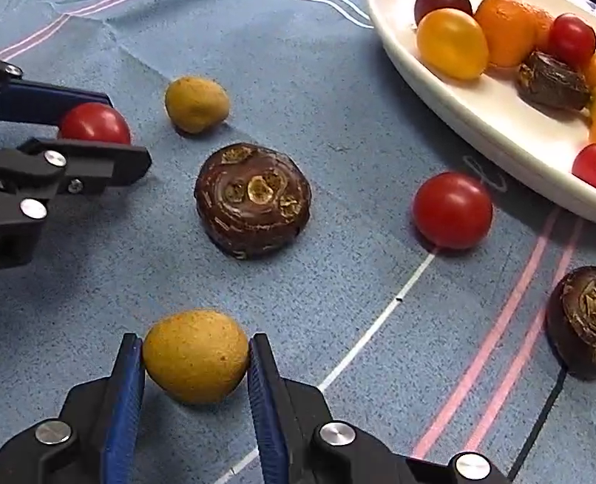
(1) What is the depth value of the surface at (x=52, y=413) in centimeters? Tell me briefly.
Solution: About 11.9 cm from the camera.
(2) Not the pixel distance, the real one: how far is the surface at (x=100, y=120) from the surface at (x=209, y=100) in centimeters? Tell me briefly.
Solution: ~4.8 cm
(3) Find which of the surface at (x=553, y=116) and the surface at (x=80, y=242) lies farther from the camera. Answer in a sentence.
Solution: The surface at (x=553, y=116) is deeper.
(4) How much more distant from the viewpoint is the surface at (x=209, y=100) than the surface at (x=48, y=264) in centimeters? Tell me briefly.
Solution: by 3.5 cm
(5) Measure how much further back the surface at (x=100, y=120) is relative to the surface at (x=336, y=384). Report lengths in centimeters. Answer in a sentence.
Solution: My estimate is 2.1 cm.
